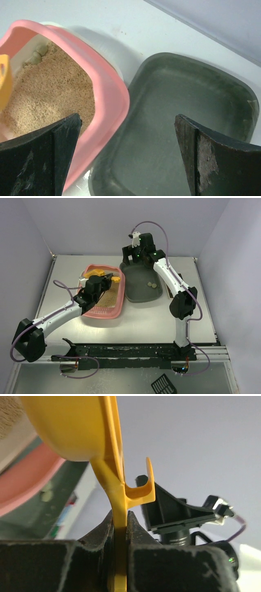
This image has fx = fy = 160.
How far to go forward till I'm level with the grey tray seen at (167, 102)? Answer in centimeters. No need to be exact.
Approx. 15 centimeters.

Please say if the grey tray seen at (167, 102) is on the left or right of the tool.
I'm going with right.

